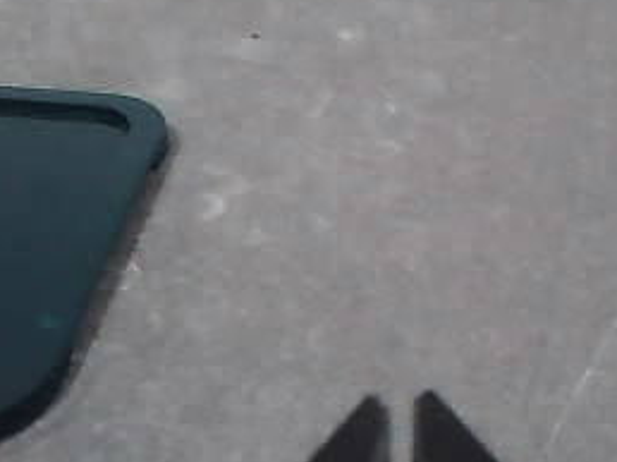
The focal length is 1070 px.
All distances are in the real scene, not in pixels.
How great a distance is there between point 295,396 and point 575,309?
0.296ft

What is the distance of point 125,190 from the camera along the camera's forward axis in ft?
1.152

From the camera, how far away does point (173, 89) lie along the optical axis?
16.42 inches

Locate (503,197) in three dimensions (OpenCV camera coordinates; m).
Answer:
(0.067, -0.011, 0.364)

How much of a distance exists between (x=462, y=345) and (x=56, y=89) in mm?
187

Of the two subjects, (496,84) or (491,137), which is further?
(496,84)

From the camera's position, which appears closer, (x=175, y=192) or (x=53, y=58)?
(x=175, y=192)

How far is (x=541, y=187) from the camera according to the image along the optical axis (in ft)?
1.213

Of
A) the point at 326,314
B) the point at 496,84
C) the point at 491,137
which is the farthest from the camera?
the point at 496,84

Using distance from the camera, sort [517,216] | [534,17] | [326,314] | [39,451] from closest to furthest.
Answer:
[39,451], [326,314], [517,216], [534,17]

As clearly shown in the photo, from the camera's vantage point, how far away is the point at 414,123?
0.402m

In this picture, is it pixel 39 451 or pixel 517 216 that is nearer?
pixel 39 451

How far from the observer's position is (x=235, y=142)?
38.8 cm

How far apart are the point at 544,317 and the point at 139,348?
0.116m

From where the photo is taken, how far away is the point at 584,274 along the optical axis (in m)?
0.332

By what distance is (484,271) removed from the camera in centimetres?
33.1

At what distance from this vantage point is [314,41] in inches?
17.83

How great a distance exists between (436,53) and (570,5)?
86 millimetres

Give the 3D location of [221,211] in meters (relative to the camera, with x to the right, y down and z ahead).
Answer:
(-0.028, -0.006, 0.353)

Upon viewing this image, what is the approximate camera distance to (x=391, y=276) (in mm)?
329

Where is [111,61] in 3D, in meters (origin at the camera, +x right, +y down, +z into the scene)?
(-0.078, -0.068, 0.433)

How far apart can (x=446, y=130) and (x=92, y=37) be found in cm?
15.6

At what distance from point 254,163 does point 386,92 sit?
73 mm
